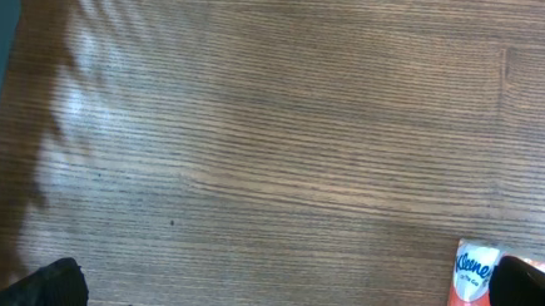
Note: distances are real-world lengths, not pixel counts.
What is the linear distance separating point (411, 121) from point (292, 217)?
0.081 metres

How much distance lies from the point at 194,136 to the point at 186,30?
0.192ft

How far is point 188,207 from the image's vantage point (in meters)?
0.212

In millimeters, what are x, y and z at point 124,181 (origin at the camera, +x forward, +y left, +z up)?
(215, 76, -14)

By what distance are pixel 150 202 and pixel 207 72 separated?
7.4 centimetres

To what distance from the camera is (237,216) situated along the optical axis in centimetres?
21.1

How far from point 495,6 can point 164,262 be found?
226 millimetres

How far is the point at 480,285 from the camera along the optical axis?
17.3cm

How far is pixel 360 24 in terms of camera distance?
8.65 inches

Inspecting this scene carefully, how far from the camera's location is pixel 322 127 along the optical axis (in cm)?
21.4

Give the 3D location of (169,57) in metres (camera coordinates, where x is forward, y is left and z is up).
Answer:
(0.221, 0.055, 0.052)

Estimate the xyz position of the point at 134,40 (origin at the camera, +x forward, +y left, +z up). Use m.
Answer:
(0.222, 0.075, 0.061)

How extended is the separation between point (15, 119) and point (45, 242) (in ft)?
0.219

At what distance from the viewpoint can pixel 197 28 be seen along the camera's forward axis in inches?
8.74

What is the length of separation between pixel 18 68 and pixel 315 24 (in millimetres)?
162

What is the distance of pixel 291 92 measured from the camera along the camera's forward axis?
0.711ft

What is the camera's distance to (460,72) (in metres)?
0.215

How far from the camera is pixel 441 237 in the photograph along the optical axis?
0.207 m
